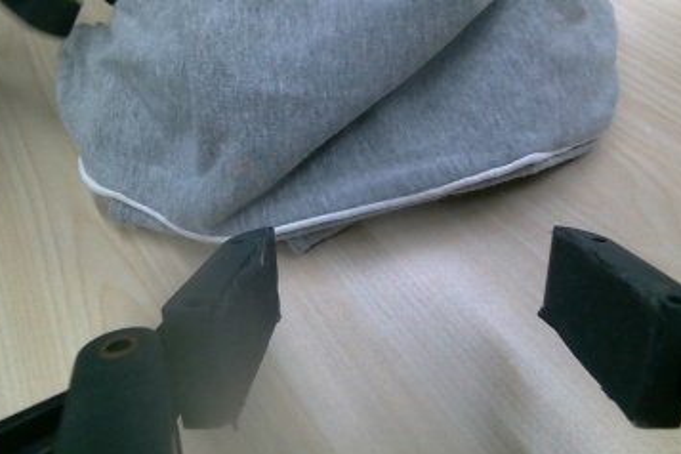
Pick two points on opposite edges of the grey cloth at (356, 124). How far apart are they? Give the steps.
Physical size ~ 21.1 cm
Edges: (67, 124), (607, 124)
Size in pixels = 607 - 67 = 540 px
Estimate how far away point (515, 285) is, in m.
0.14
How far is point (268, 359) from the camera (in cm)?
13.6
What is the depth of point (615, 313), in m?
0.08
